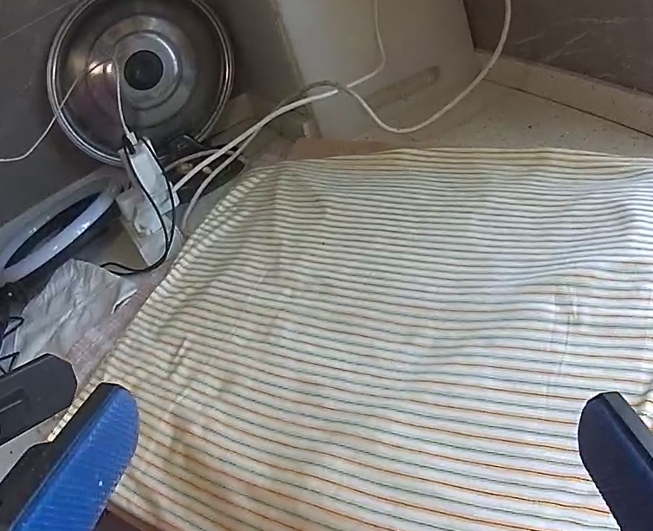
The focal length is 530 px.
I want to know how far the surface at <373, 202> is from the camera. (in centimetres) 55.6 cm
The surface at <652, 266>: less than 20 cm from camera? No
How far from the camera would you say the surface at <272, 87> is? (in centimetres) 76.8 cm
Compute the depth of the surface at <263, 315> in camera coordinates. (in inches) 18.7 in
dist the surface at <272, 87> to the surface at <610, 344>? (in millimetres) 612 mm
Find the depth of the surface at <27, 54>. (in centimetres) 68.8 cm
